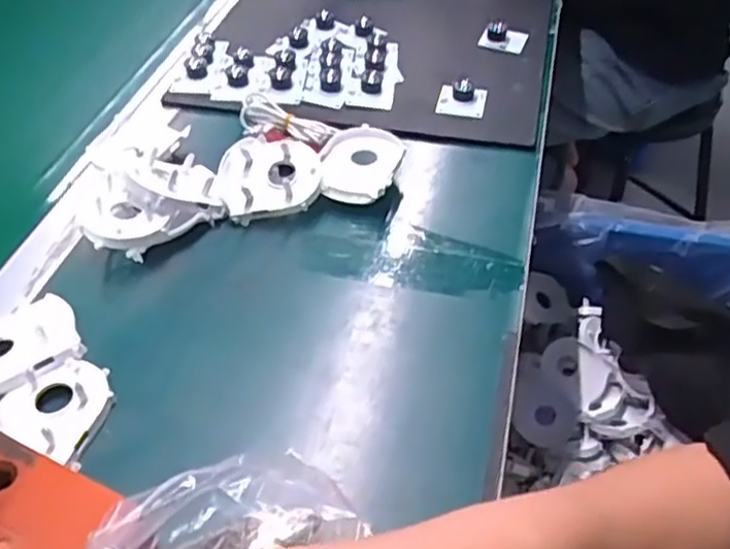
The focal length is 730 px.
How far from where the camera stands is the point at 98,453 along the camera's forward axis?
0.441 metres

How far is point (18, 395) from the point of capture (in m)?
0.453

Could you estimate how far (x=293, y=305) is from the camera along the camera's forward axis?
0.524m

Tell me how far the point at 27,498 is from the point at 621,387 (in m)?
0.660

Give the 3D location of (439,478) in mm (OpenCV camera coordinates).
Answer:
(45, 122, 435)

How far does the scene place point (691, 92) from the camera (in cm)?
103.8

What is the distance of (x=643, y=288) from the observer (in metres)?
0.769

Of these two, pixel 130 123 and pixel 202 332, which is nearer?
pixel 202 332

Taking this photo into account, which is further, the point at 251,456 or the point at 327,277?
the point at 327,277

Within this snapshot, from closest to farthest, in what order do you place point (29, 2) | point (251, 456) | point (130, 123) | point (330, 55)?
point (251, 456) → point (130, 123) → point (330, 55) → point (29, 2)

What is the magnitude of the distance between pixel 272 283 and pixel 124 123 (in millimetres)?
226

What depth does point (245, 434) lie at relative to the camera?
452 mm

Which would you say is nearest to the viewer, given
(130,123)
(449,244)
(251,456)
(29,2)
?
(251,456)

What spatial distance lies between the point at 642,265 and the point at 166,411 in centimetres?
57.3

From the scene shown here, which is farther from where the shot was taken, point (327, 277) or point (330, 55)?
point (330, 55)

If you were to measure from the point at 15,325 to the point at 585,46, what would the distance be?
81.5cm

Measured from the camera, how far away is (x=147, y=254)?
1.835 ft

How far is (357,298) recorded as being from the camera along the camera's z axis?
1.733ft

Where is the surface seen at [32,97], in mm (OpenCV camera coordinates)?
(-753, -400, 1650)

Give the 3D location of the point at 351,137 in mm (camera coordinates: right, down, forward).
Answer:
(-12, -117, 624)

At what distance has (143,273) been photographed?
21.49 inches

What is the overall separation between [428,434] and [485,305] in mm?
117

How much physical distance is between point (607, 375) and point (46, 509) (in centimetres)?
64.0
